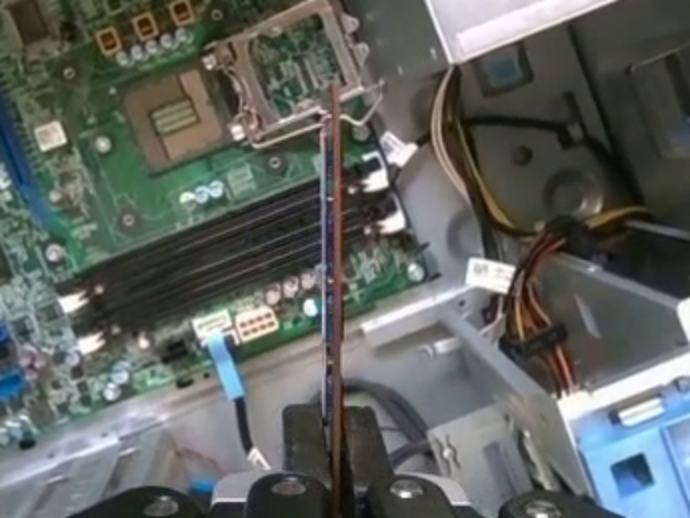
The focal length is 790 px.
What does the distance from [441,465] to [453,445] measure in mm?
10

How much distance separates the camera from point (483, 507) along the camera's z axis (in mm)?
363

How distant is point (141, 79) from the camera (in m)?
0.361

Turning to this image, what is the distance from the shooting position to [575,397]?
0.250m

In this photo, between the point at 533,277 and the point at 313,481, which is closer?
the point at 313,481

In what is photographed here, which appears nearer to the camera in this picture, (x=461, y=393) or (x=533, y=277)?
(x=533, y=277)

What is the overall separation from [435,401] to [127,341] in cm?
15.7

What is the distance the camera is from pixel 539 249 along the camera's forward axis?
351 millimetres

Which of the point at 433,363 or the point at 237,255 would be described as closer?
the point at 237,255

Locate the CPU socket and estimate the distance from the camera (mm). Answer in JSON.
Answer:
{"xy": [285, 67], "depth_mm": 368}

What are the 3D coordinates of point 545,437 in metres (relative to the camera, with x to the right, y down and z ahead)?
(0.069, 0.061, 0.288)

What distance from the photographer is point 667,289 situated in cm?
26.5

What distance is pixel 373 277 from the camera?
0.387 m

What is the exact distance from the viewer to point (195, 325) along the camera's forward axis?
0.376m

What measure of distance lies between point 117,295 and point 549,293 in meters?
0.202

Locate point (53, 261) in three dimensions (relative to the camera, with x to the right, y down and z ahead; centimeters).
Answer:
(-14.0, 0.1, 36.9)

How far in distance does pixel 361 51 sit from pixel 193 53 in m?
0.081

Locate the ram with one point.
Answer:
[333, 279]

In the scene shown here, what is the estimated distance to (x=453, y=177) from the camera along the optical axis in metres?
0.388
